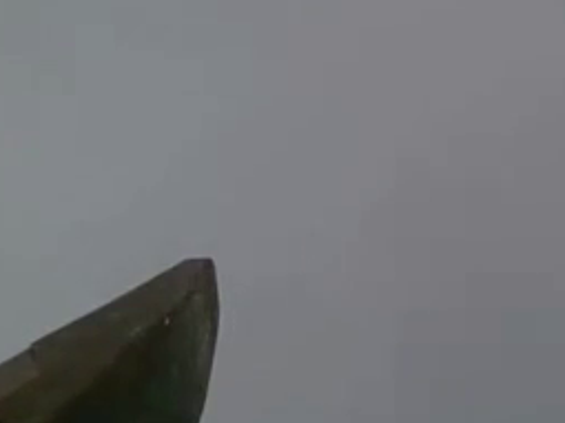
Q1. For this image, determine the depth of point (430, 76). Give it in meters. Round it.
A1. 0.22

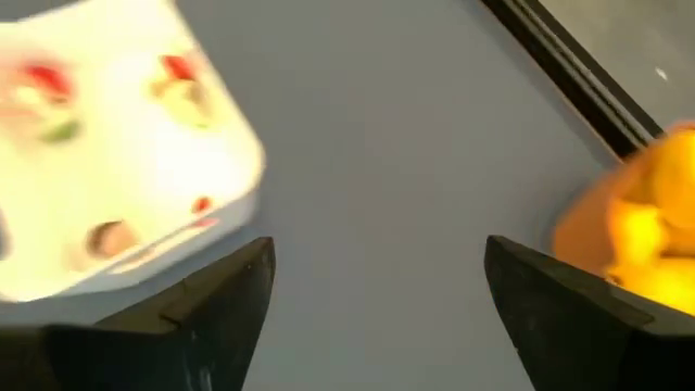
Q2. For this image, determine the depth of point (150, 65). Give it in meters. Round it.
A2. 0.29

